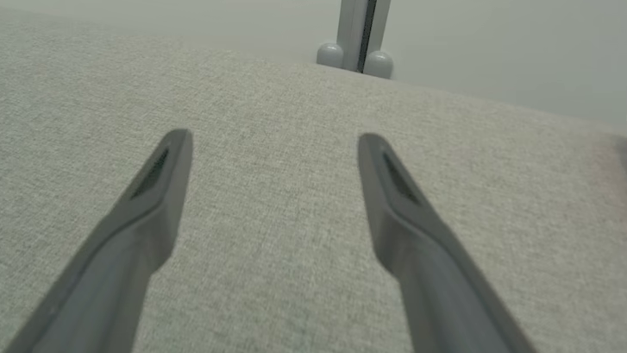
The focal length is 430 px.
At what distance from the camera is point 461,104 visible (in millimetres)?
295

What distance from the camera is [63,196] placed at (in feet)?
0.614

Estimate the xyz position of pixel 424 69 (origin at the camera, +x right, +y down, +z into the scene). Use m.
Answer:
(0.152, -0.148, 0.577)

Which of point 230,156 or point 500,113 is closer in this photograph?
point 230,156

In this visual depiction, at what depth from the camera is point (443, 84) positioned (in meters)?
0.583

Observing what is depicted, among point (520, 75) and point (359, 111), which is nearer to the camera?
point (359, 111)

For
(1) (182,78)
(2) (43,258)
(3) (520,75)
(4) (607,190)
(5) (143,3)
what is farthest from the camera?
(5) (143,3)

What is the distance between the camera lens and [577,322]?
0.173 meters

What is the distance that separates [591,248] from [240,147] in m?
0.172

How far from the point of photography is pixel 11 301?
0.496 feet

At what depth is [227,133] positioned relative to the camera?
0.234 m

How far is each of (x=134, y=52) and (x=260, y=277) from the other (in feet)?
0.744

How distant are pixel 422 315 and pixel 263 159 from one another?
15.6 cm

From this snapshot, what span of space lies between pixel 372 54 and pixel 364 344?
48.7 cm

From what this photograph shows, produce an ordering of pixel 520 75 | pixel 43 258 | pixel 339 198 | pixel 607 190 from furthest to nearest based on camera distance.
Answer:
pixel 520 75
pixel 607 190
pixel 339 198
pixel 43 258

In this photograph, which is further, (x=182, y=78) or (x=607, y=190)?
(x=182, y=78)

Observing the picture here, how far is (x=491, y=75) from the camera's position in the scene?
55.8 cm

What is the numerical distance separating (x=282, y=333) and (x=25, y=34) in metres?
0.331

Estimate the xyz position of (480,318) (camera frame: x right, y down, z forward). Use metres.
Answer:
(0.025, 0.021, 0.067)

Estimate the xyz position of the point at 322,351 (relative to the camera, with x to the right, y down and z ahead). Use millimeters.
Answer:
(3, 59, 153)

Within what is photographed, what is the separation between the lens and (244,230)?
7.26 inches

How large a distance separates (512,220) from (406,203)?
143 mm

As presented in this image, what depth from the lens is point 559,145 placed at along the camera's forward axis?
0.876ft
